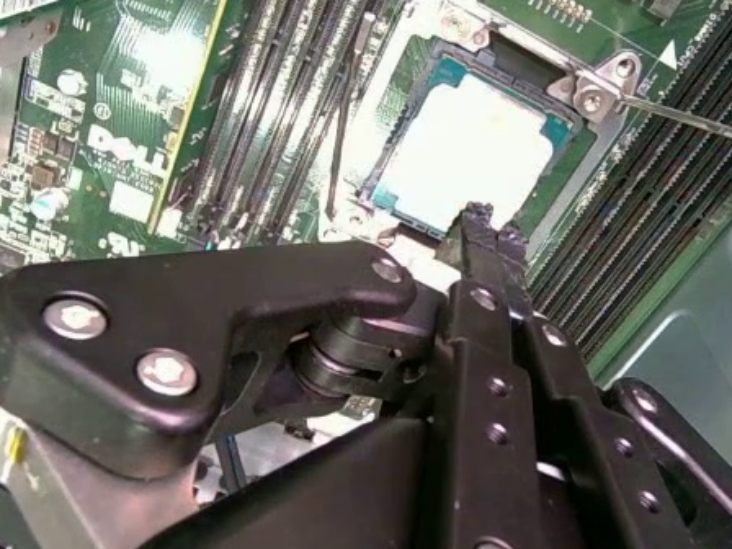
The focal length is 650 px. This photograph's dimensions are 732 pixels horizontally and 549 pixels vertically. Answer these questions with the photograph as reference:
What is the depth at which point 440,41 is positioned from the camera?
0.189m

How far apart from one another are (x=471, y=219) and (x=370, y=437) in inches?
3.48

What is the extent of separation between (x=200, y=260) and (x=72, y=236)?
170 mm

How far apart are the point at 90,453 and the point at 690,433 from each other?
3.73 inches

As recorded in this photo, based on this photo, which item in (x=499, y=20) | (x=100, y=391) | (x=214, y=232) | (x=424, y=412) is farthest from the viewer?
(x=214, y=232)

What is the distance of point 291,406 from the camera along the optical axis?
106 millimetres

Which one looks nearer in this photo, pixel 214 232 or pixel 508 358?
pixel 508 358

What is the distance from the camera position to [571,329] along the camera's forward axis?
0.776 feet

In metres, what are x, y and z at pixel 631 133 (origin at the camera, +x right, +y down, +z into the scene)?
(0.083, -0.045, 0.199)

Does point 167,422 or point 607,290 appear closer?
point 167,422

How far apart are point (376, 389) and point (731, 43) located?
15.2cm

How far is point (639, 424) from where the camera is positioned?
107mm

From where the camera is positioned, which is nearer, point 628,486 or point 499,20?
point 628,486

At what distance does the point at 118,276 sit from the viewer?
83mm

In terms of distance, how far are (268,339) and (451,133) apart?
0.120m

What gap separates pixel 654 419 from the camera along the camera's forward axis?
107mm

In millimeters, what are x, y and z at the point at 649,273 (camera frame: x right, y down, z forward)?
(99, 0, 218)

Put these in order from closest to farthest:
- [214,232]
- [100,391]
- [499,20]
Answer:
[100,391] → [499,20] → [214,232]

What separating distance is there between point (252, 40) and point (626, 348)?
16.9 cm

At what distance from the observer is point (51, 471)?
6.9cm

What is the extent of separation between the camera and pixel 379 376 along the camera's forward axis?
0.369ft

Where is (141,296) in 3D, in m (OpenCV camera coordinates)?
(-0.027, 0.003, 0.082)

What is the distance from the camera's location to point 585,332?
23.6 cm
